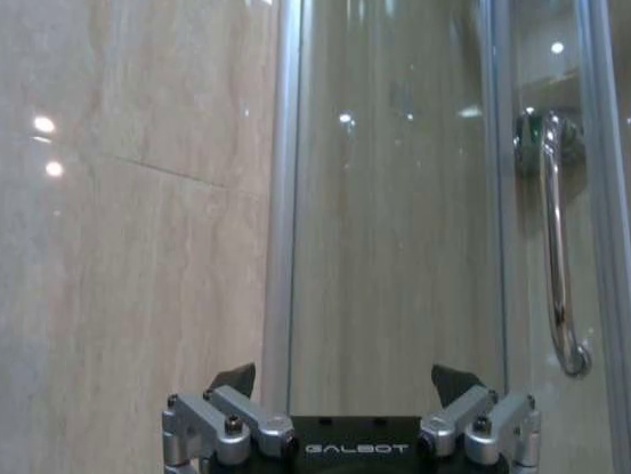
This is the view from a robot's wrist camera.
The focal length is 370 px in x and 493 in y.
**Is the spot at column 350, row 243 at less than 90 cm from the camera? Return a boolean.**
true

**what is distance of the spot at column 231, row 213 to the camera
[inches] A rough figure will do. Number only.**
23

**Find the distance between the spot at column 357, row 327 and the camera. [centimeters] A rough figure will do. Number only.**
45

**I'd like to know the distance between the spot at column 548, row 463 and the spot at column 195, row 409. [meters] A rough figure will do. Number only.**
0.27

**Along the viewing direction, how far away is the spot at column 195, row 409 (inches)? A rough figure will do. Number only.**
5

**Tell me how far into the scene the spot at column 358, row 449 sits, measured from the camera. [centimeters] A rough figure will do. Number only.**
12

